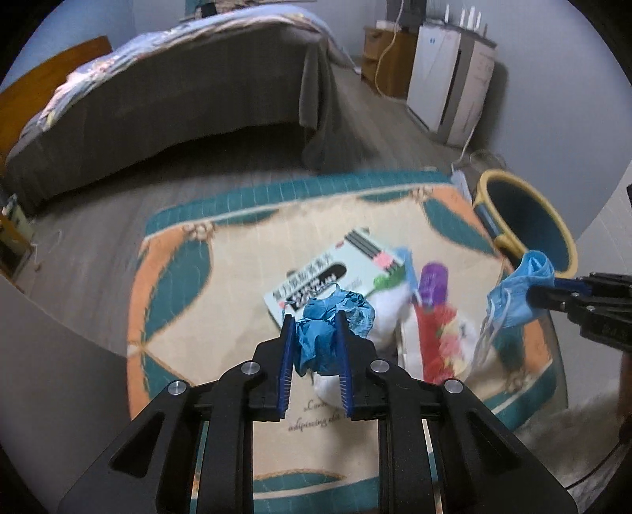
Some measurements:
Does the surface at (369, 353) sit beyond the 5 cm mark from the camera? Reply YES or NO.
YES
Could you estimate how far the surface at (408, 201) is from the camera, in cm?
Maybe 33.0 cm.
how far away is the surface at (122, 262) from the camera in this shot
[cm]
That's 54.2 cm.
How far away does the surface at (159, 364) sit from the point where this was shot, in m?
It's 0.199 m away.
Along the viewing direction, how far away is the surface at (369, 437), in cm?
The depth is 17.1 cm.
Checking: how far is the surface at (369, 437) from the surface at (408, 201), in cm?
Just about 30.5 cm.
